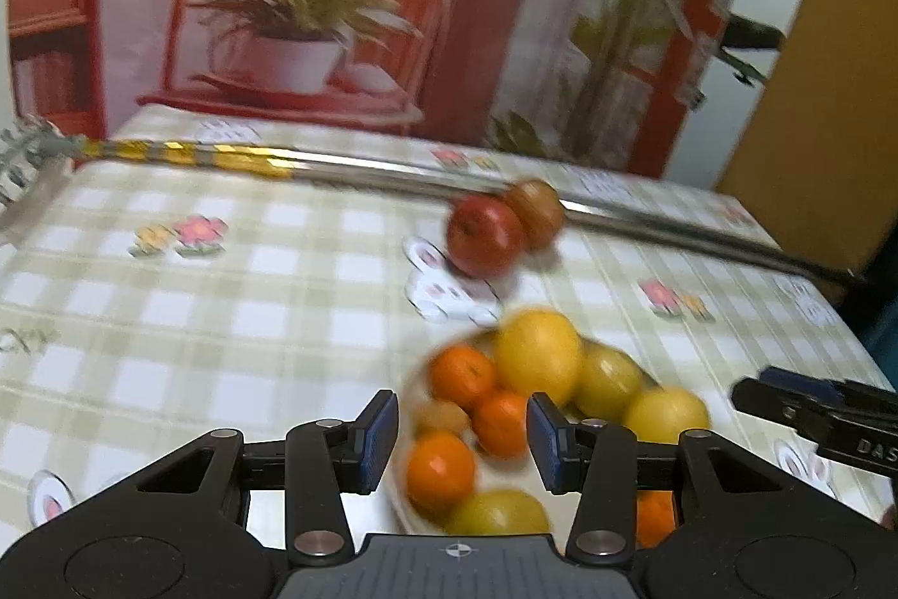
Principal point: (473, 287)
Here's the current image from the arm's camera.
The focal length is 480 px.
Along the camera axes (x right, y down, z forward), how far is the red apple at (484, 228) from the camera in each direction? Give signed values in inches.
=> (0.7, -1.7, 13.6)
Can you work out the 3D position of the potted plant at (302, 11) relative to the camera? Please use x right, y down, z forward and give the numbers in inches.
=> (-8.9, -15.6, 22.7)
